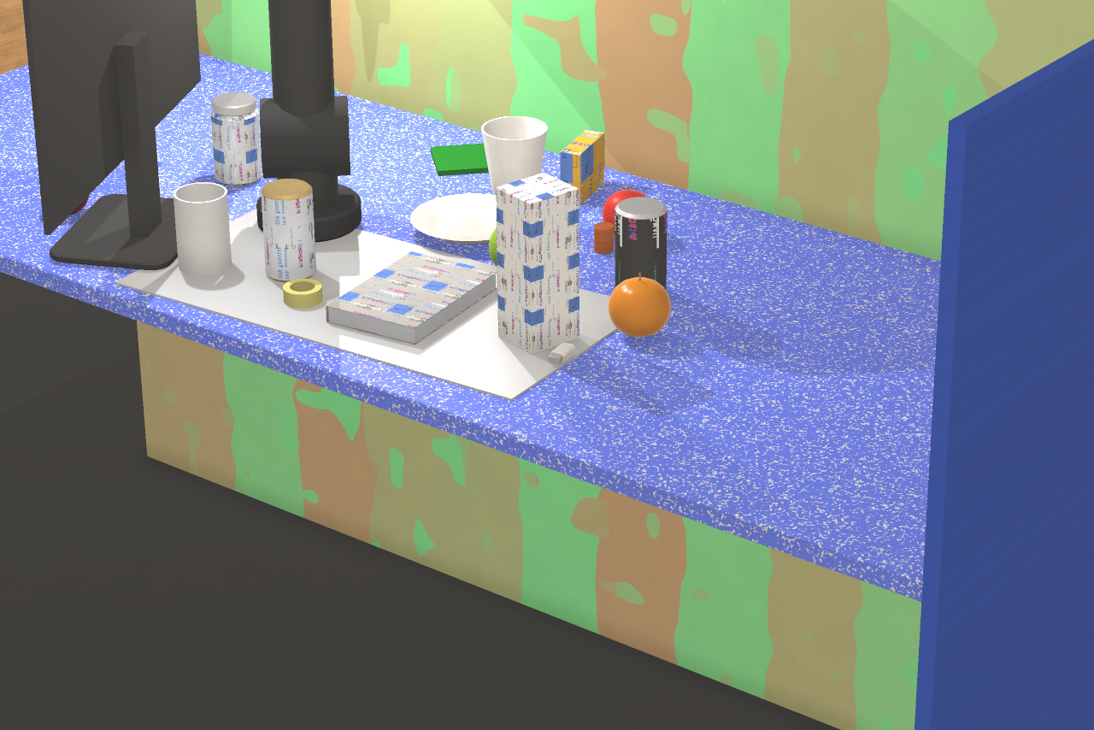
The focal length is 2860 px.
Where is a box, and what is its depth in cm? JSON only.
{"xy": [585, 163], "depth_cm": 392.8}
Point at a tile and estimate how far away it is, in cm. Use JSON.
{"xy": [460, 159], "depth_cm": 407.4}
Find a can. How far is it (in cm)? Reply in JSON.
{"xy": [640, 240], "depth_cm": 360.8}
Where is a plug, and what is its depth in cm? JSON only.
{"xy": [561, 353], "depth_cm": 347.9}
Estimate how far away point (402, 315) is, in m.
3.559
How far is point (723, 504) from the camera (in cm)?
316.8
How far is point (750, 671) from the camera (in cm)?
424.0
